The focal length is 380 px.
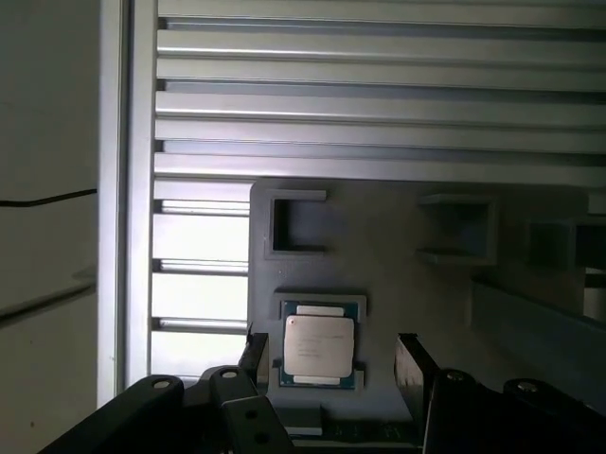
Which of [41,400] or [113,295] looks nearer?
[113,295]

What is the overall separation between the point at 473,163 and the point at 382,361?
14.3cm

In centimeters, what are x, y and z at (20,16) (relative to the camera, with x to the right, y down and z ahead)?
(-82.4, -62.6, 108.0)

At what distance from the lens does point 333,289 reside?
0.793 ft

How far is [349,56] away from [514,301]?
0.177m

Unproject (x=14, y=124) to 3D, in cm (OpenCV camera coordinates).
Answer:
(-85.3, -31.7, 109.2)

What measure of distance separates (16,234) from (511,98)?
51.92 inches

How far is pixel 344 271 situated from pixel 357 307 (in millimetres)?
24

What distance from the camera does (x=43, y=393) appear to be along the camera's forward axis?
44.27 inches

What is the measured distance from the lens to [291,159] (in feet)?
0.804

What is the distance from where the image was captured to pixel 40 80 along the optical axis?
3.565 feet

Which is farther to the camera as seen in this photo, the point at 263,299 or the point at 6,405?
the point at 6,405

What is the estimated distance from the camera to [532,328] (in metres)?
0.172

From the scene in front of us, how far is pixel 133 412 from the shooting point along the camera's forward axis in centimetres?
8.5

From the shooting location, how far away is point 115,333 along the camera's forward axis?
0.822ft

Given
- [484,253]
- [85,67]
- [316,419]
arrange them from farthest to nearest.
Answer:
[85,67] > [316,419] > [484,253]

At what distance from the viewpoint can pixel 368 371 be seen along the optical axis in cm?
24.4

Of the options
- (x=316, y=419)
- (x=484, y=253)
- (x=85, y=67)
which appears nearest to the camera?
(x=484, y=253)

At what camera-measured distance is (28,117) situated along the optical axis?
3.579 ft

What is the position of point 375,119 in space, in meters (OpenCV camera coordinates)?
(0.047, -0.073, 0.245)

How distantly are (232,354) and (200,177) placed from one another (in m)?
0.120

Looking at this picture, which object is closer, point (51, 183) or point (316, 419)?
point (316, 419)

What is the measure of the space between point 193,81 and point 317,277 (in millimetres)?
152
